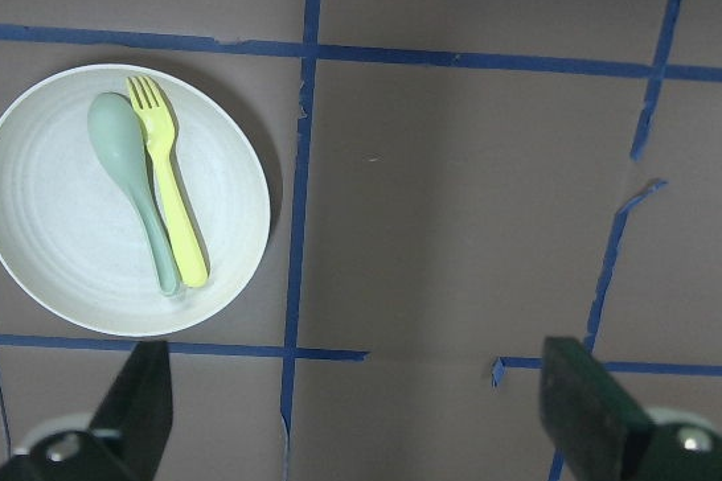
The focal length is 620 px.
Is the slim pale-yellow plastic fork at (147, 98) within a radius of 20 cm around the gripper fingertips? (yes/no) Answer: No
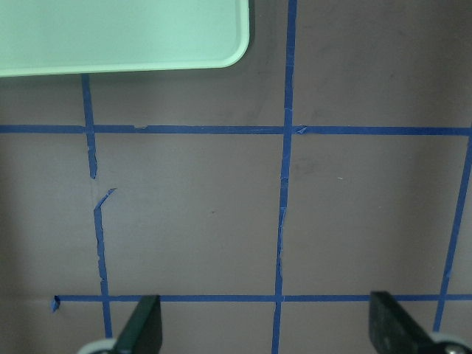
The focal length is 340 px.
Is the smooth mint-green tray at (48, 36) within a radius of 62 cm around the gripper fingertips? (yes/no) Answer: Yes
